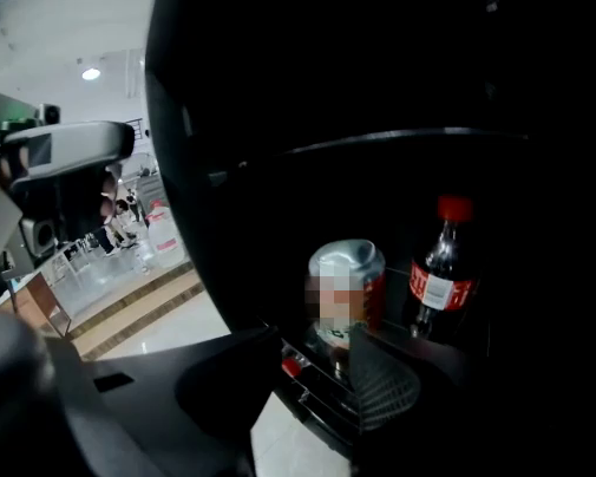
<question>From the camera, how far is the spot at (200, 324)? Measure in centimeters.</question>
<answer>111.3 centimeters.</answer>
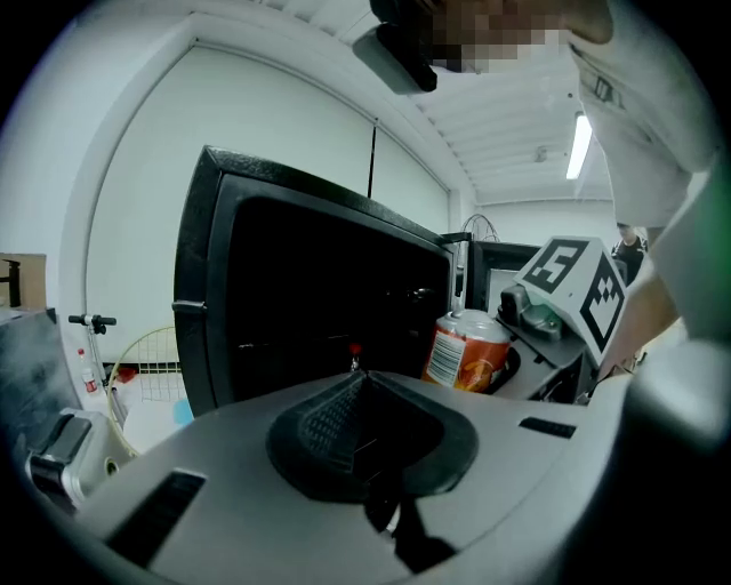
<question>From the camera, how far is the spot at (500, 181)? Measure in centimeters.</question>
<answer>209.9 centimeters.</answer>
